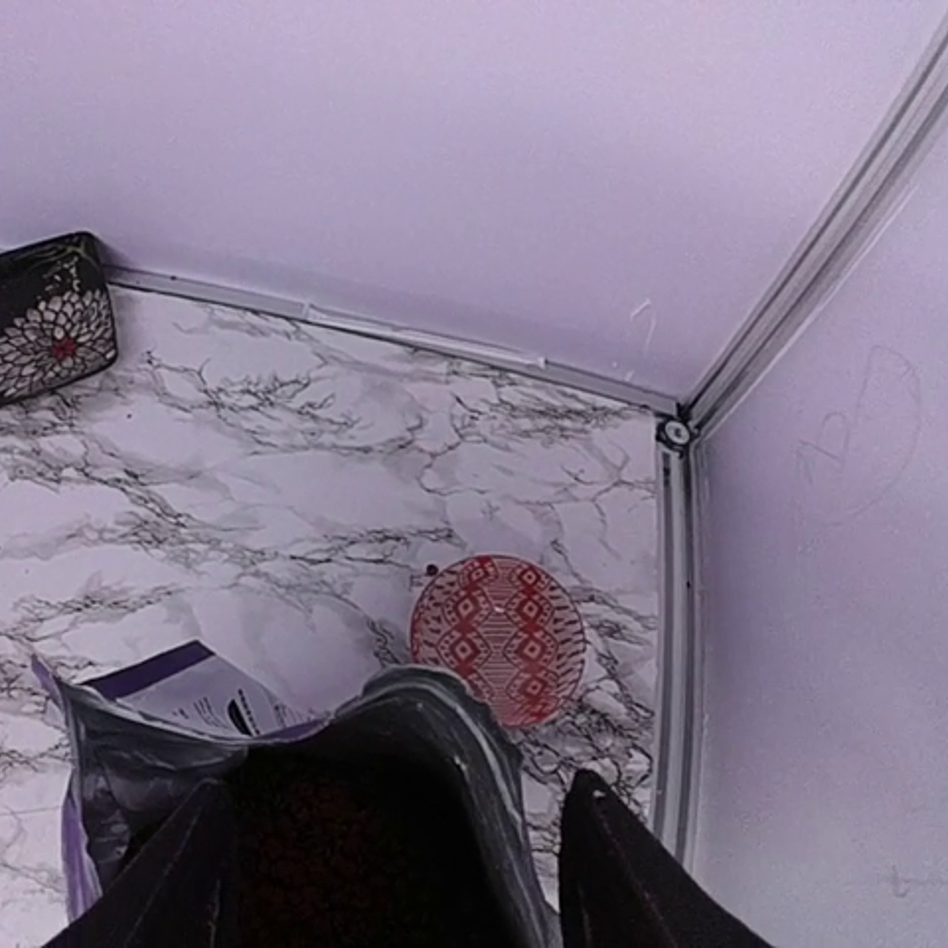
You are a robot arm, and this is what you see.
<question>Measure the gap from the fingertips to the red patterned dish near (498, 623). Measure in millimetres. Number only.</question>
<answer>374</answer>
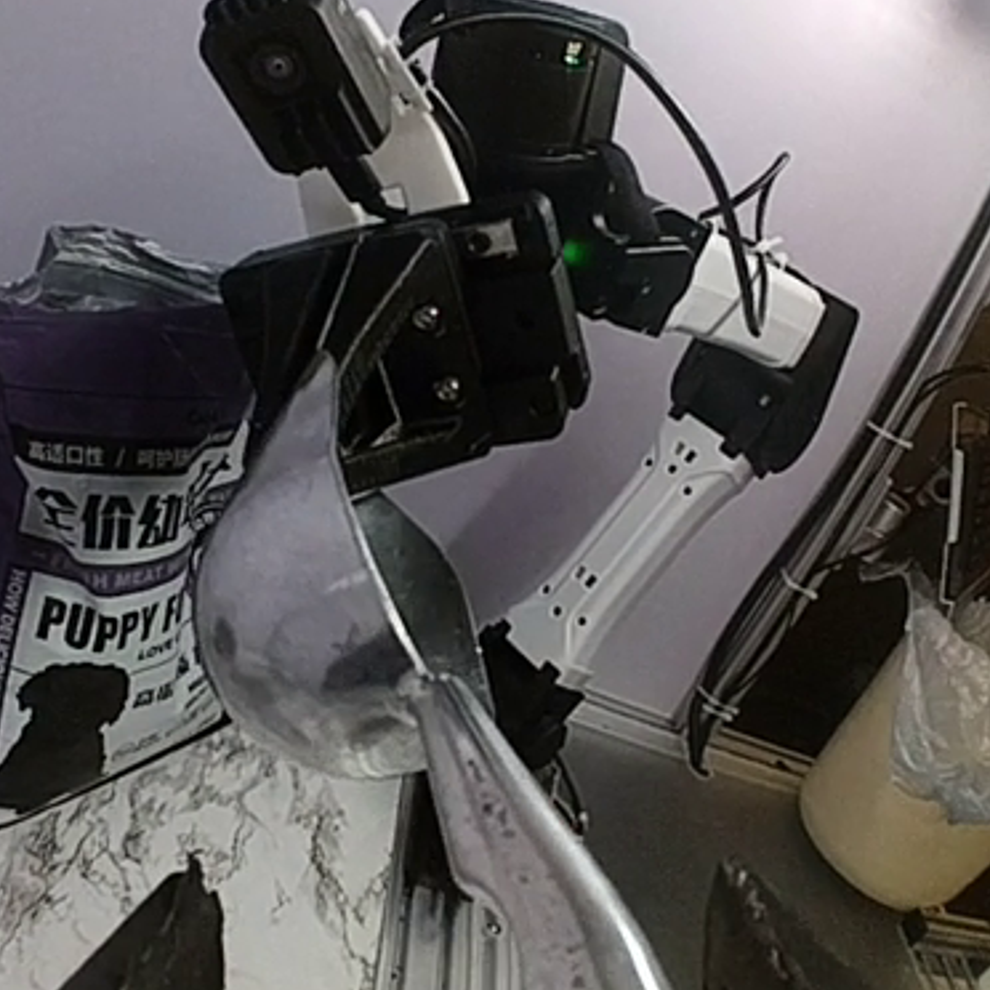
<question>Measure the gap from the fingertips to the bag near (59, 483). Measure in millimetres. Number only.</question>
<answer>347</answer>
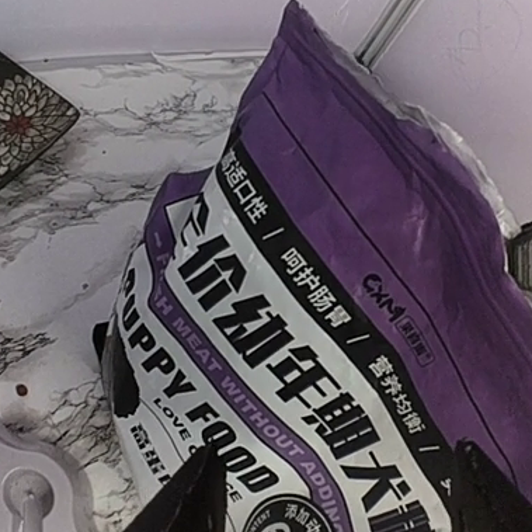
<question>Measure the gap from the fingertips to the bag near (322, 323). Measure in millimetres. Number only.</question>
<answer>87</answer>
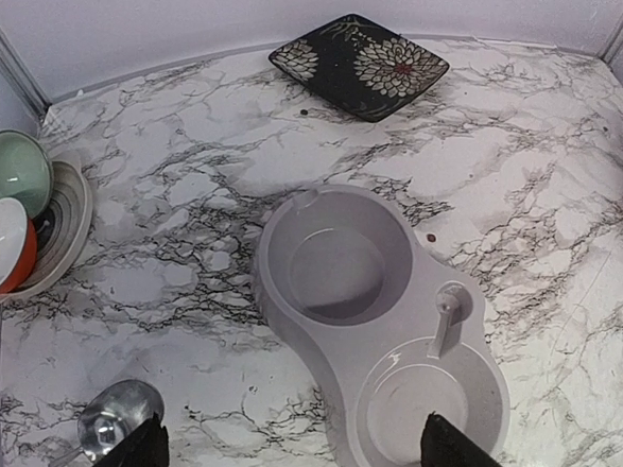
<question>Measure the gap from the fingertips to the metal scoop. Measure in millimetres. Number only.</question>
<answer>271</answer>
